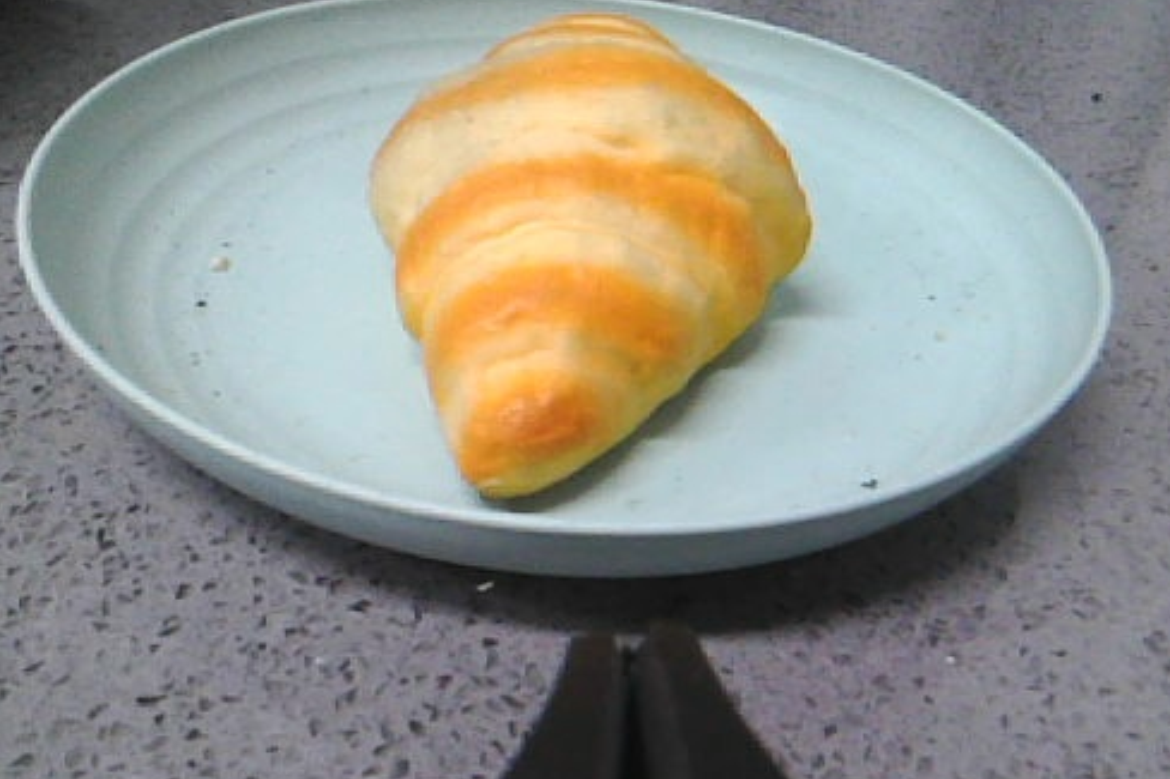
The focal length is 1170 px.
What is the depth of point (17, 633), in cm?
16.4
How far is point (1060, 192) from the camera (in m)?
0.241
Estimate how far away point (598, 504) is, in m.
0.193
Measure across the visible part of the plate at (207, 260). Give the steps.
Actual size ~ 18.0 cm
Opposite edges: (20, 234), (1104, 332)
Size in pixels = sqrt((1104 - 20)**2 + (332 - 234)**2) = 1088 px
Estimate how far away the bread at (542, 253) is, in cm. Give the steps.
Actual size ~ 7.4 cm
Opposite edges: (416, 335), (759, 115)
Size in pixels = sqrt((759 - 416)**2 + (335 - 115)**2) = 407 px
Depth = focal length * actual size / size in pixels = 1170 * 7.4 / 407 = 21.3 cm
